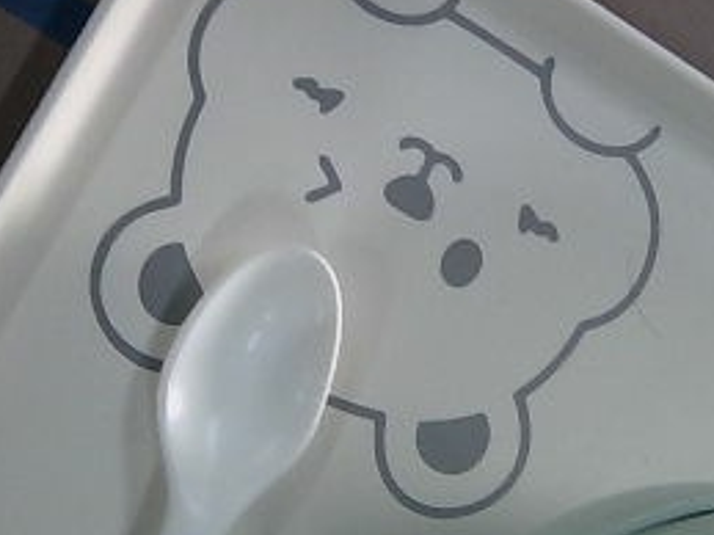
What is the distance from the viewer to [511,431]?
0.280 meters

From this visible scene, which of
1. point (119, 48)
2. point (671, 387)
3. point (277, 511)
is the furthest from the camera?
point (671, 387)

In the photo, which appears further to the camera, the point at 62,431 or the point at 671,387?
the point at 671,387

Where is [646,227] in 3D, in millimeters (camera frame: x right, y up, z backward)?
(64, 9, -284)

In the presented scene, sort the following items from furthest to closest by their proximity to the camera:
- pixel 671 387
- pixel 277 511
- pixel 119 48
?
pixel 671 387 > pixel 277 511 > pixel 119 48

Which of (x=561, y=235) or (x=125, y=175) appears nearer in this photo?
(x=125, y=175)

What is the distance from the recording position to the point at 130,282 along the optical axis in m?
0.258

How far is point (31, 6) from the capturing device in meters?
0.251

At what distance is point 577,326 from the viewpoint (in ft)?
0.925

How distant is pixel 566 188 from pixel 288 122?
0.208ft

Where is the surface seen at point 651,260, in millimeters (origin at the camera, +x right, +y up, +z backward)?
(66, 2, -285)

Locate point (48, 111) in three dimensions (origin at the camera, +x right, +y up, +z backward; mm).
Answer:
(-59, 30, -244)

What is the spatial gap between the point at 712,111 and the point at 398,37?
2.88 inches

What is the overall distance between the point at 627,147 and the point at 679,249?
26 millimetres

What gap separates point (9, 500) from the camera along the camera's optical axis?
256 mm

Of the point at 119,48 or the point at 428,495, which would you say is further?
the point at 428,495

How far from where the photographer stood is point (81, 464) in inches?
10.17

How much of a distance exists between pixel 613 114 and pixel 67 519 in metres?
0.142

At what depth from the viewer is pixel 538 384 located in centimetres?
28.1

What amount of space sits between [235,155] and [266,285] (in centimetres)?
2.7

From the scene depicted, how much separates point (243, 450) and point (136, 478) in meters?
0.023

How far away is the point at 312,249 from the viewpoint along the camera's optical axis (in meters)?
0.263

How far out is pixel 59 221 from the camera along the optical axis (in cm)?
25.3
